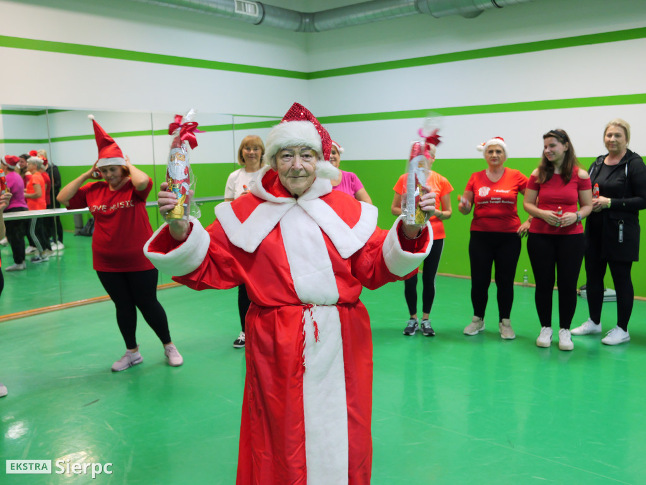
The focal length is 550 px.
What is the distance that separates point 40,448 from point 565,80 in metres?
6.05

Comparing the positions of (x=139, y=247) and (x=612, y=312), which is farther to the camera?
(x=612, y=312)

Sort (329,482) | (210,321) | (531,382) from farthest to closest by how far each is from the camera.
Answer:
(210,321)
(531,382)
(329,482)

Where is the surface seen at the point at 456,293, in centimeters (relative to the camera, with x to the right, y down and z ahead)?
(152, 58, 625)

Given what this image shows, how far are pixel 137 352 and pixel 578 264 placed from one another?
11.2 ft

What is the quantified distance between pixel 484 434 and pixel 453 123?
4856mm

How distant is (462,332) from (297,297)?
323 centimetres

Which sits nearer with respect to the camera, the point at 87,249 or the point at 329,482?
the point at 329,482

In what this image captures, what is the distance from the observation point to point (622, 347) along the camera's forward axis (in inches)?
171

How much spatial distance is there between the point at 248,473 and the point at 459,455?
1.29 m

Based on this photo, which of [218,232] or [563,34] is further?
[563,34]

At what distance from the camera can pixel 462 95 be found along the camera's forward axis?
6961mm

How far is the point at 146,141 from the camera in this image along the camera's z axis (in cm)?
632

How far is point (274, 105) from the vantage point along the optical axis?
326 inches

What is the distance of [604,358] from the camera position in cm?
412

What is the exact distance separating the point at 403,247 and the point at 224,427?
6.11ft

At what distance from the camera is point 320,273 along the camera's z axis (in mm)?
1922

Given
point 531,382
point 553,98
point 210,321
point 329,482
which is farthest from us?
point 553,98

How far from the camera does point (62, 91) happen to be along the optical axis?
5.97m

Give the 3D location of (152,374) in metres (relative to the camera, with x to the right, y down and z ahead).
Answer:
(-1.23, 0.95, 3.96)

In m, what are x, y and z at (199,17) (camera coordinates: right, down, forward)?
(-1.63, -2.95, 7.20)

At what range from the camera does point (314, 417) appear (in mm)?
1912

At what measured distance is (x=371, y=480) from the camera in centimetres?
262
